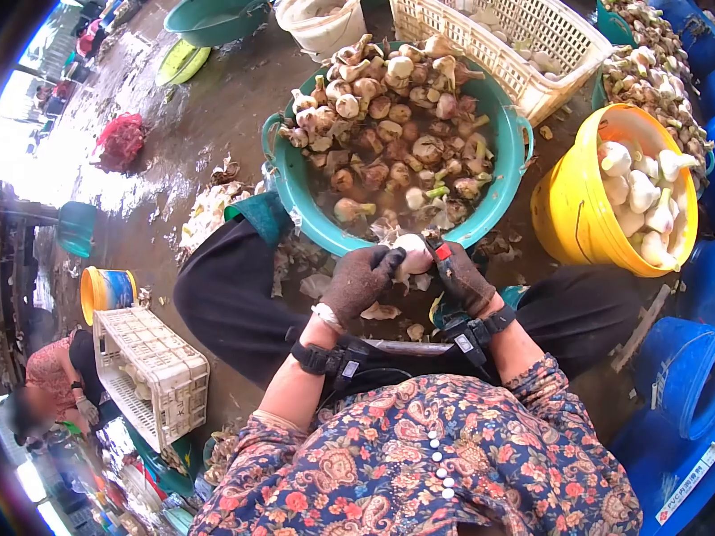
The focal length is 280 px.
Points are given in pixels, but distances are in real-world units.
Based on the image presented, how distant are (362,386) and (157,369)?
2.493 feet

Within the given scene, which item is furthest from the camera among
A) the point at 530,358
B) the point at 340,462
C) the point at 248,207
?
the point at 248,207

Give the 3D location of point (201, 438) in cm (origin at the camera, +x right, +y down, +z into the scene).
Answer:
(-72.0, 74.9, 91.5)

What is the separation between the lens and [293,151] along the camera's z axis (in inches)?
23.95

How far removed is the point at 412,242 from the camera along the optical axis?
373mm

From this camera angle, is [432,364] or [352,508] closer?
[352,508]

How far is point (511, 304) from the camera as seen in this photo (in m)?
0.427

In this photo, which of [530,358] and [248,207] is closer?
[530,358]

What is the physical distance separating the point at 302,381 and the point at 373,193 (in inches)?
16.94

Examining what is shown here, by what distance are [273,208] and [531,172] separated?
674 millimetres

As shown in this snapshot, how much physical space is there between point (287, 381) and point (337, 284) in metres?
0.141

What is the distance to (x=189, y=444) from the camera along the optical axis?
848 millimetres

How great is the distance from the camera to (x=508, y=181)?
18.65 inches

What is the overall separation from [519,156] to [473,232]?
193 millimetres

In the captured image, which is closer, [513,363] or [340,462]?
[340,462]

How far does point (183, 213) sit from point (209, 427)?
91.0cm

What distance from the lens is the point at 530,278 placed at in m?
0.621

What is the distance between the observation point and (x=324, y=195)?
2.103ft

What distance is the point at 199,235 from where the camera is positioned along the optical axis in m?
0.689

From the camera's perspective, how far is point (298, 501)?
0.447 ft

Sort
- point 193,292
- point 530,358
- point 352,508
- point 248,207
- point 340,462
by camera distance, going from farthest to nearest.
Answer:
1. point 248,207
2. point 193,292
3. point 530,358
4. point 340,462
5. point 352,508

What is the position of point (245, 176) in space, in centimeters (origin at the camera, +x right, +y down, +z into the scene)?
(-37.4, -29.8, 82.3)

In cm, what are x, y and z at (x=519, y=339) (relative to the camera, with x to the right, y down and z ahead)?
(20.7, 9.3, 30.4)
